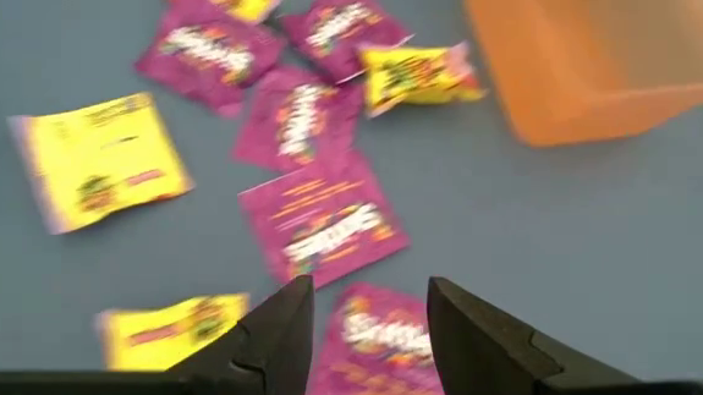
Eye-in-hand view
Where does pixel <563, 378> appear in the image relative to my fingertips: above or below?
Below
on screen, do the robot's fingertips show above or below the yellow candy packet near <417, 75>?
Below
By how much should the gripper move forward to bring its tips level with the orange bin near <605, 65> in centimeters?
24 cm
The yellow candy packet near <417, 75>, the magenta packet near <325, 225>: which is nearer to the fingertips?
The magenta packet
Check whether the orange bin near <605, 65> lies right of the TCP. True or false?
True
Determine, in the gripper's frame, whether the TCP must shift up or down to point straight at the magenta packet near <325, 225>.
Down
